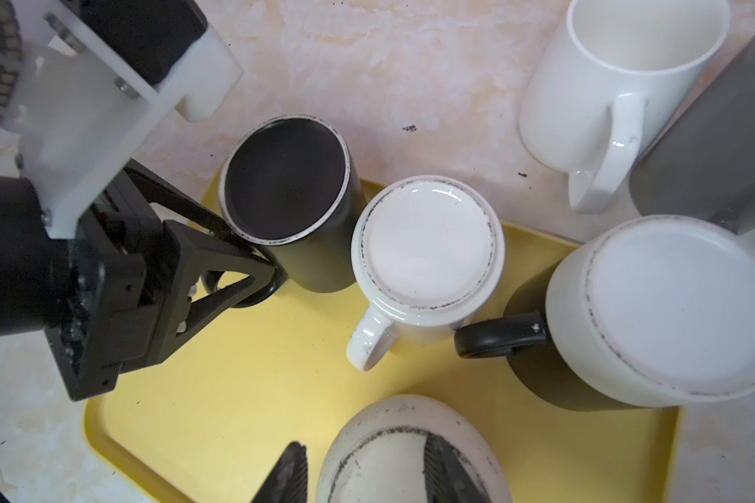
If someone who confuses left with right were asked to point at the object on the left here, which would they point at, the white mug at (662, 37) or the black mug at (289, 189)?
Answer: the white mug
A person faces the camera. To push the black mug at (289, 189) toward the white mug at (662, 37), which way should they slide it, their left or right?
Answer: left
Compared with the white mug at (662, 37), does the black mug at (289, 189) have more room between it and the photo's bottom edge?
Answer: no
